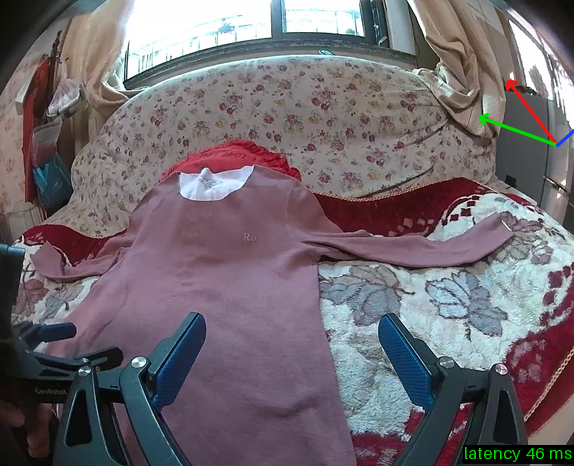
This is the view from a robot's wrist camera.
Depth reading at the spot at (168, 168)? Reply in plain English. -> I'd say 530 mm.
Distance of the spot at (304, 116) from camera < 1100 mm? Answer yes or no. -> yes
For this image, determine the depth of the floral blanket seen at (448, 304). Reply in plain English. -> Approximately 227 mm.
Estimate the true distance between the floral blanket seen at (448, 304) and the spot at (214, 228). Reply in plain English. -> Just about 368 mm.
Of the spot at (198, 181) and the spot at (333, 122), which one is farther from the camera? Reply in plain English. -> The spot at (333, 122), it's more distant.
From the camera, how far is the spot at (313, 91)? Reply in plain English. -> Somewhere near 483 mm.
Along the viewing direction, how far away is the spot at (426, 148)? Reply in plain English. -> 493 mm or so.
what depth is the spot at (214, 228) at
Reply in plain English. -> The camera is 352 mm from the spot at (214, 228).
